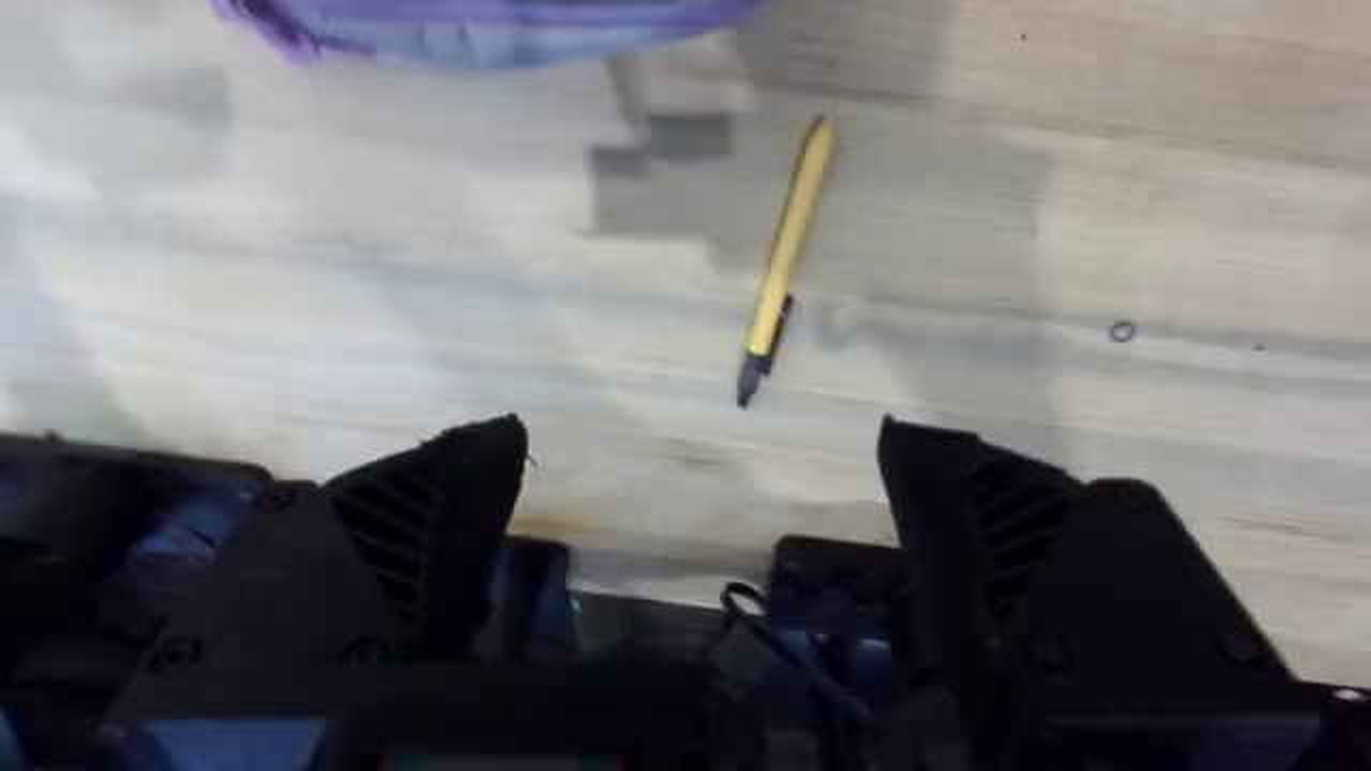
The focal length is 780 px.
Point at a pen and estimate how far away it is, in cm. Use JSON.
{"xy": [782, 255], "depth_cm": 36.0}
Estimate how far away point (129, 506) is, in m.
0.439
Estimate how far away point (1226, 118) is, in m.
0.326
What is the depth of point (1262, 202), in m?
0.345
